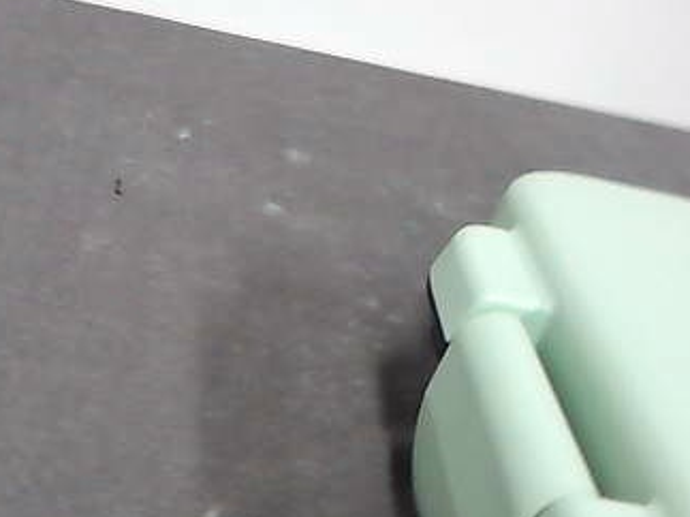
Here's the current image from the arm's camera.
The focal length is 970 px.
Q1. What is the distance between the camera and the point at x=308, y=144?
A1. Approximately 562 mm.

Q2. What is the distance between the camera and the point at x=189, y=381?
A2. Approximately 341 mm.

Q3. What is the distance between the camera and the point at x=37, y=43?
A3. Approximately 593 mm.

